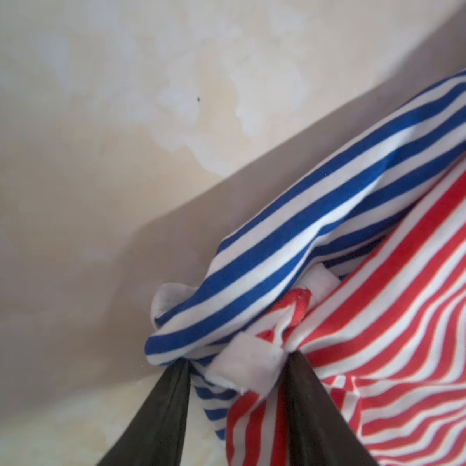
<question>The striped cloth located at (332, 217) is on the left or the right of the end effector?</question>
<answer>Right</answer>
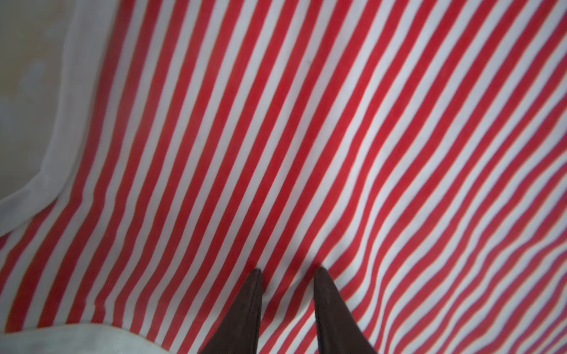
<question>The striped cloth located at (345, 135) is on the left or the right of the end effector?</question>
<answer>Right</answer>
